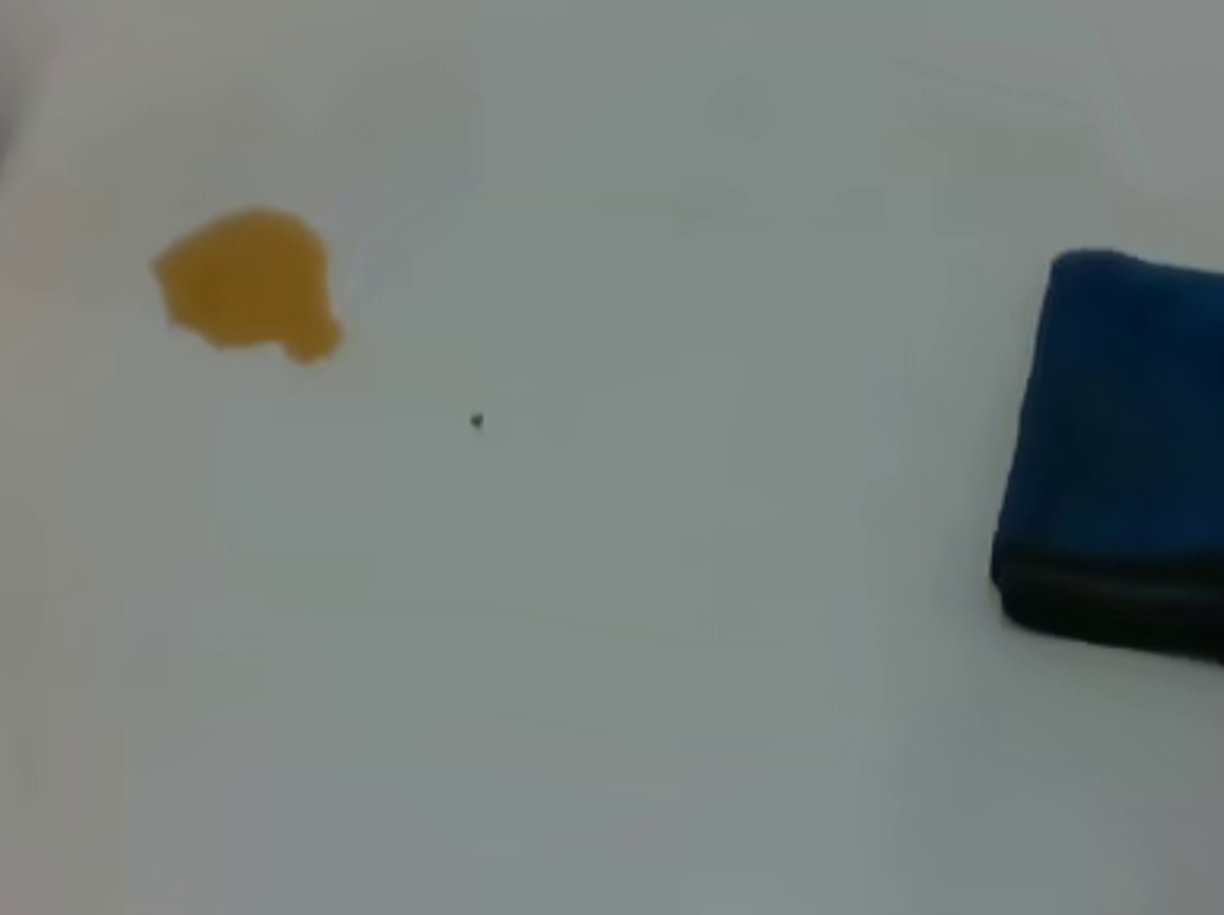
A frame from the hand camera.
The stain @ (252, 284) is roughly 5.0cm across.
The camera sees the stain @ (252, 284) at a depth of 59.6cm.
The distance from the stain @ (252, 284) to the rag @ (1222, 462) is 29.2cm.
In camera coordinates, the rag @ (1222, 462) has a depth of 52.0cm.
